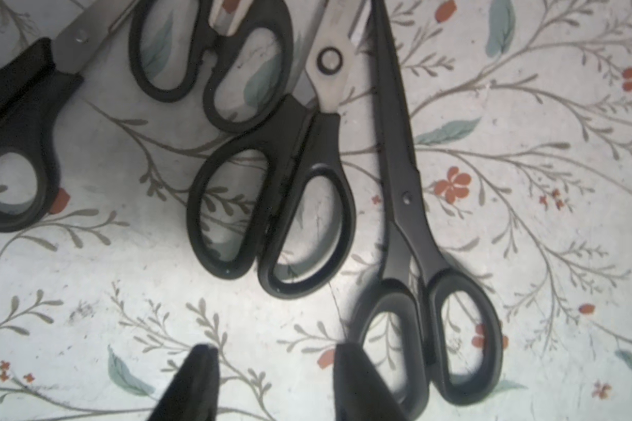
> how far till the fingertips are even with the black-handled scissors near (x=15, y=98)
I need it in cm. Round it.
Still 6 centimeters.
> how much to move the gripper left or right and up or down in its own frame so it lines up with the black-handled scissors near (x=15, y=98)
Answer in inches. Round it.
Shift 4 inches to the left and 2 inches up.
